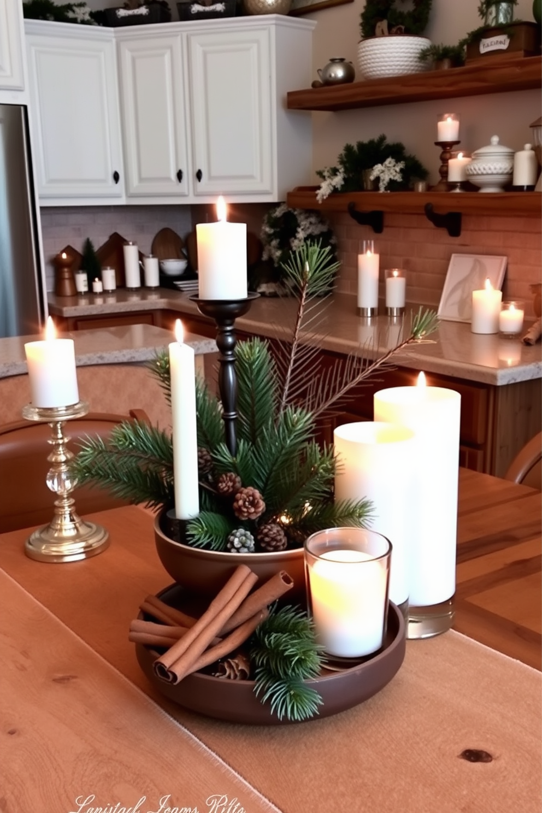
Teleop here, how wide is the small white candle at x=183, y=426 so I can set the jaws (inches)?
Around 1.0 inches
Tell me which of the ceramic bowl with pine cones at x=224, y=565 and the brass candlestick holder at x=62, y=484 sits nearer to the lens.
The ceramic bowl with pine cones
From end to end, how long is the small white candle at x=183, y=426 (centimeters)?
Around 21.2 centimeters
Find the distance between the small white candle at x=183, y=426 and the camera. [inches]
Around 53.0 inches
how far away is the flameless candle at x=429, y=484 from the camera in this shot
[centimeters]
Around 143.6 centimeters
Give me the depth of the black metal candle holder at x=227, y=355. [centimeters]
Around 139.8 centimeters
